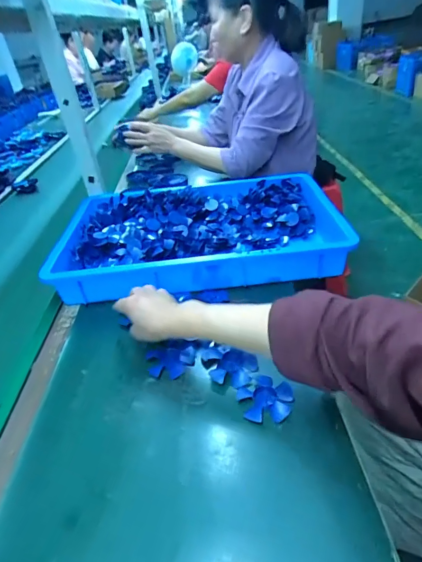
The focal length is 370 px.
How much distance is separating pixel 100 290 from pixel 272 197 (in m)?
0.452

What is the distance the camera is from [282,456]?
0.422 metres

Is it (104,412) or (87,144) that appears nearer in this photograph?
(104,412)

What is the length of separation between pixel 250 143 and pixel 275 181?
276 millimetres

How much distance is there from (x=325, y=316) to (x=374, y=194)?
2391mm

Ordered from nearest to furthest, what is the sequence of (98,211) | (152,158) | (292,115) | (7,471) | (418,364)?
1. (418,364)
2. (7,471)
3. (98,211)
4. (292,115)
5. (152,158)

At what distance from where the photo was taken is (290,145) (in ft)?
3.862

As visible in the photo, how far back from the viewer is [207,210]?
863 mm

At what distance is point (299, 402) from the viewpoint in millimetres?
478

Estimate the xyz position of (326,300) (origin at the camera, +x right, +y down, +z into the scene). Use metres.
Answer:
(0.126, 0.022, 0.405)

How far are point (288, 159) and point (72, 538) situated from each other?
1154mm

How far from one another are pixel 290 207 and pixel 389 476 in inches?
23.49

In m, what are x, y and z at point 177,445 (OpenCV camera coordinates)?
(-0.040, 0.199, 0.447)

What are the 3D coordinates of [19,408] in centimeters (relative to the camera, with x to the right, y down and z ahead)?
(-26.5, 17.7, 51.3)

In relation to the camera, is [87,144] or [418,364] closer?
[418,364]

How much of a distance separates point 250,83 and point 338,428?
1.010m

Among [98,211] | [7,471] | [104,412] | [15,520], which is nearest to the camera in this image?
[15,520]

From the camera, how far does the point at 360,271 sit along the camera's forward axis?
1.902 meters

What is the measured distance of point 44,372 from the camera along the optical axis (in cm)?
57.0

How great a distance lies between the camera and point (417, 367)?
0.273 meters

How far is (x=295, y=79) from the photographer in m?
1.046

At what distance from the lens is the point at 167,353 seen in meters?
0.563
